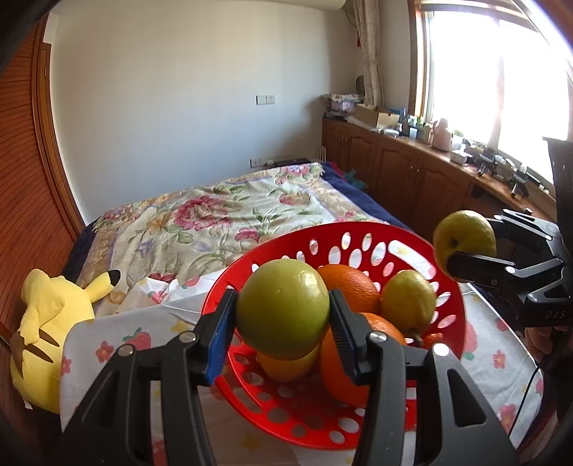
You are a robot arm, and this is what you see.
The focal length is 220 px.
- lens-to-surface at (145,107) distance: 125.6 centimetres
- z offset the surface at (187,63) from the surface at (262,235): 35.1 centimetres
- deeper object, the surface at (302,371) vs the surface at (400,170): The surface at (400,170)
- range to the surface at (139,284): 50.2 centimetres
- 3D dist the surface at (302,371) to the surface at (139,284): 53.9 centimetres
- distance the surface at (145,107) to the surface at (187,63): 47.1 centimetres
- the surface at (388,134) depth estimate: 134.2 centimetres
